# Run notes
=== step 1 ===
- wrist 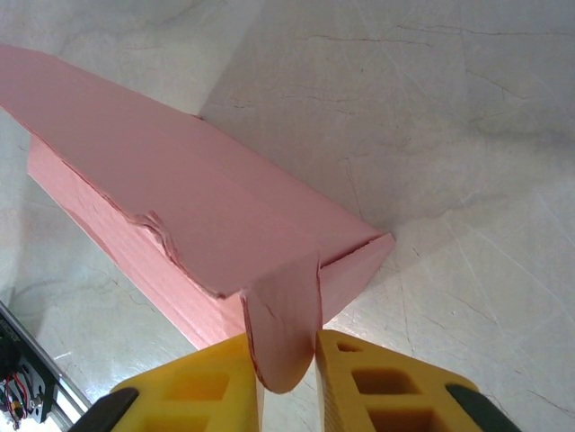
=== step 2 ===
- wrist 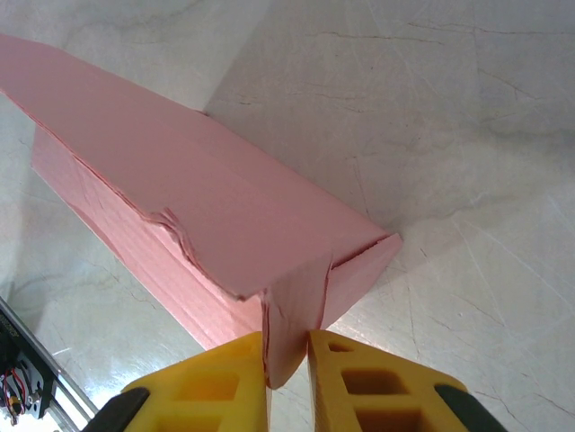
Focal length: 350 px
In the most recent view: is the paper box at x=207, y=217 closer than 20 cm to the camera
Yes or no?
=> yes
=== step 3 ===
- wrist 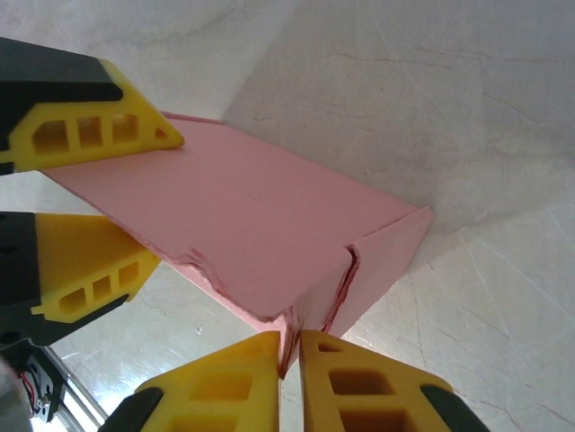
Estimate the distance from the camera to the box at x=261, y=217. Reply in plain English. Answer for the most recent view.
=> The box at x=261, y=217 lies at roughly 10.7 cm from the camera.
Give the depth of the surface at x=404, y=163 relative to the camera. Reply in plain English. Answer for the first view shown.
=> The depth at the surface at x=404, y=163 is 17.6 cm.
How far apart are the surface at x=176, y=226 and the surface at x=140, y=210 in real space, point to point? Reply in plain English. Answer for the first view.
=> Straight-line distance, the surface at x=176, y=226 to the surface at x=140, y=210: 0.9 cm.
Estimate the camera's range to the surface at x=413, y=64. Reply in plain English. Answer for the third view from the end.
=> Judging by eye, the surface at x=413, y=64 is 16.8 cm from the camera.
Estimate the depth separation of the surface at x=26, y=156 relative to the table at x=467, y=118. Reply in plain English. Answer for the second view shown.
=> The surface at x=26, y=156 is farther from the camera than the table at x=467, y=118 by 21.6 cm.
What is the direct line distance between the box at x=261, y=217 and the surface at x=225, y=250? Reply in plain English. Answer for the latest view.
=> A straight line from the box at x=261, y=217 to the surface at x=225, y=250 would be 2.3 cm long.
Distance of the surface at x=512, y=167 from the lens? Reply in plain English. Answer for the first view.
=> Looking through the camera, the surface at x=512, y=167 is about 15.2 cm away.
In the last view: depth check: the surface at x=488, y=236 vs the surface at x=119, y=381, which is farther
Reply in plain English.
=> Out of the surface at x=488, y=236 and the surface at x=119, y=381, the one further from the camera is the surface at x=119, y=381.
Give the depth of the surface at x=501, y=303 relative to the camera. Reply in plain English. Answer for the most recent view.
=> Relative to the camera, the surface at x=501, y=303 sits at a depth of 16.8 cm.
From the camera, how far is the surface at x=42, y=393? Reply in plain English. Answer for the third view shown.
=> The surface at x=42, y=393 appears at a camera distance of 42.0 cm.
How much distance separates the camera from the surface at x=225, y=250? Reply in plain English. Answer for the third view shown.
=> The range from the camera to the surface at x=225, y=250 is 8.6 cm.
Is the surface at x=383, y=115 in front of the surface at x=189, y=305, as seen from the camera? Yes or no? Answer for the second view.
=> no
